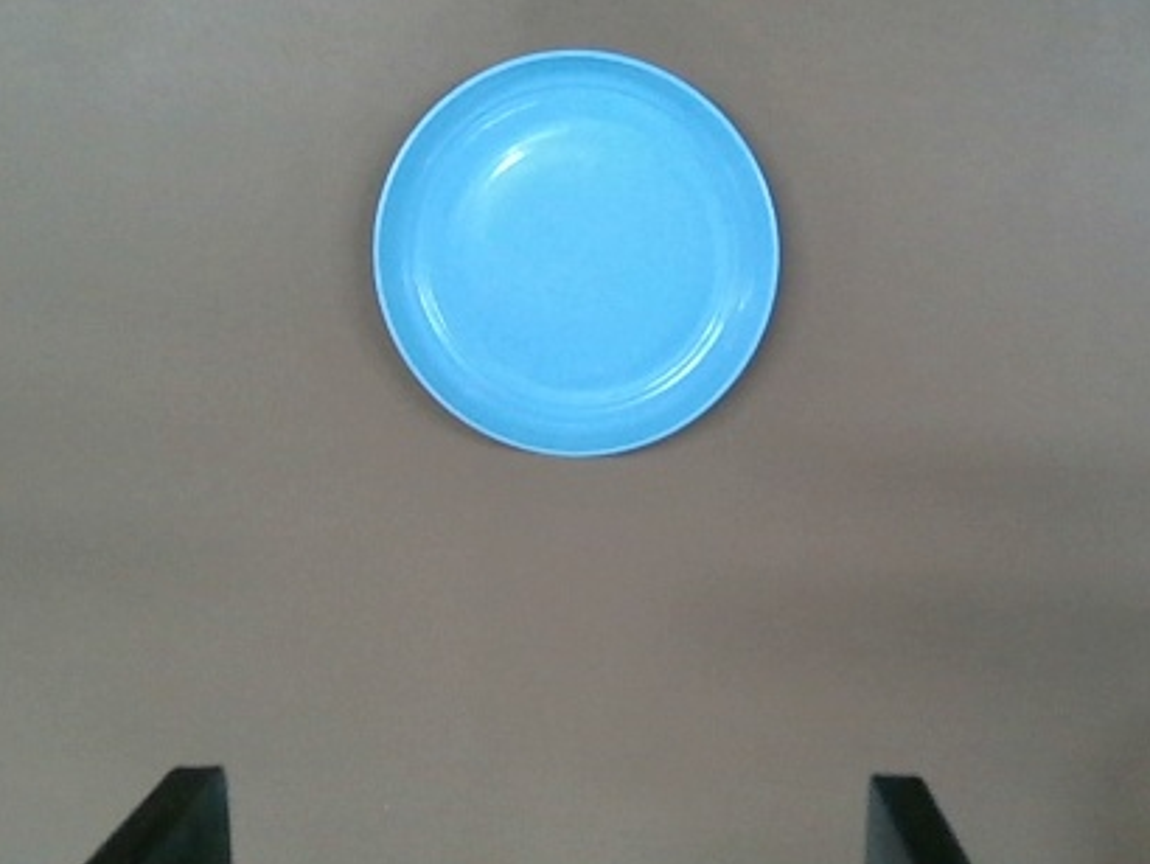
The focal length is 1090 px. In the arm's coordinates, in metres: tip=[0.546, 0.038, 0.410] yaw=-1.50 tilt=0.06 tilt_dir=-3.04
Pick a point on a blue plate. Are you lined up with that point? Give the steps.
Blue plate: at (576, 231)
Going straight down, the gripper lands at: (599, 384)
Gap right in the image: about -0.011 m
Gap up in the image: about 0.078 m
Image right, in the arm's axes = (cos(yaw), sin(yaw)) = (cos(-1.50), sin(-1.50)) = (0.071, -0.997)
Image up, in the arm's axes = (-sin(yaw), cos(yaw)) = (0.997, 0.071)
Move = gap right * image right + gap up * image up = -0.011 * (0.071, -0.997) + 0.078 * (0.997, 0.071) = (0.077, 0.017) m
New position = tip + move = (0.546, 0.038) + (0.077, 0.017) = (0.623, 0.055) m
Distance to move = sqrt(0.077^2 + 0.017^2) = 0.079 m
Lined up (within 0.02 m)? 0.079 >= 0.02, so no
